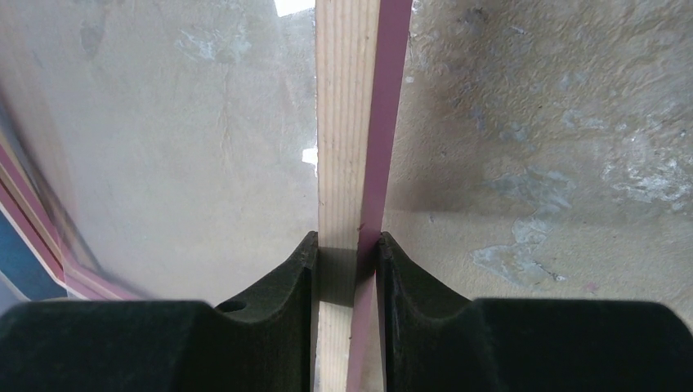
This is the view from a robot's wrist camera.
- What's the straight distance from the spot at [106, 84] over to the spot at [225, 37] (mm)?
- Somewhere around 101 mm.
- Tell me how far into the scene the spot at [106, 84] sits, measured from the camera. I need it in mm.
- Around 206 mm.
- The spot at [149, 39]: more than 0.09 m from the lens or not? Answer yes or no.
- Yes.
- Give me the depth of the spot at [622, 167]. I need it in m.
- Approximately 0.117 m.
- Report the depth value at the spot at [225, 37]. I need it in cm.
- Depth: 15.6 cm.
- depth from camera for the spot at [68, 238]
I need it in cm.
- I'd say 35.2 cm.
